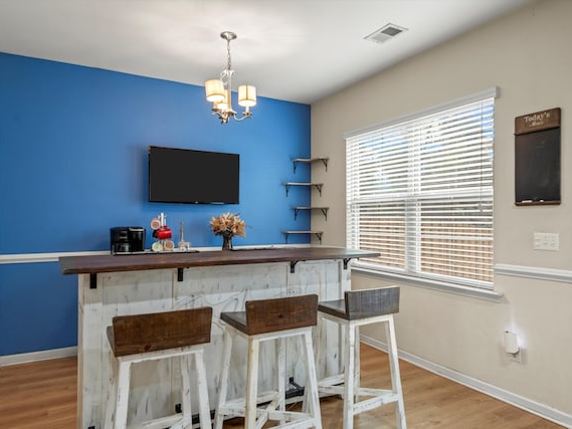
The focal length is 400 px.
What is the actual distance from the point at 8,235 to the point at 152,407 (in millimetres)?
2420

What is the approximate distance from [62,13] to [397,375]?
11.2 feet

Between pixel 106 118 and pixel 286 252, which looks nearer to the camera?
pixel 286 252

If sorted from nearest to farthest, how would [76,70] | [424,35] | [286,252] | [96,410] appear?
[96,410] < [286,252] < [424,35] < [76,70]

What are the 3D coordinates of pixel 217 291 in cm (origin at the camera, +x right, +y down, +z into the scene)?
(-43, 48, 251)

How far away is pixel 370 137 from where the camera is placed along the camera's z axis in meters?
4.25

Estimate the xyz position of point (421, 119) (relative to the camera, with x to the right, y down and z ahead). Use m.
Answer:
(1.22, -0.86, 3.59)

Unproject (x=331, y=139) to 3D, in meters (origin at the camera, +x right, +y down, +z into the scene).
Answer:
(0.55, -0.92, 4.88)

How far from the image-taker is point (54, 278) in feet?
12.7

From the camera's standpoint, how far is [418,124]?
364 centimetres

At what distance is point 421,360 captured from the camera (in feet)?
11.6

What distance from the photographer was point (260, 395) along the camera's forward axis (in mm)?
2543

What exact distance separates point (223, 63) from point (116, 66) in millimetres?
1087

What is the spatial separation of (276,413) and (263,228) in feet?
9.54

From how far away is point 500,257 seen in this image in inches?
115

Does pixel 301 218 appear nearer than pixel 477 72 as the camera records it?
No

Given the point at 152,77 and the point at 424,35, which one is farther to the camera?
the point at 152,77

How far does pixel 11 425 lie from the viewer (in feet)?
8.47

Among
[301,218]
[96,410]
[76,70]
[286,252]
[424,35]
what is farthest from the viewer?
[301,218]

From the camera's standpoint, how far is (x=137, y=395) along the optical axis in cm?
230

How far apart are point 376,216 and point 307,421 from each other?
2.50m

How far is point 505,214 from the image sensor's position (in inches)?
113

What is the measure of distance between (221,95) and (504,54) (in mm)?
2088
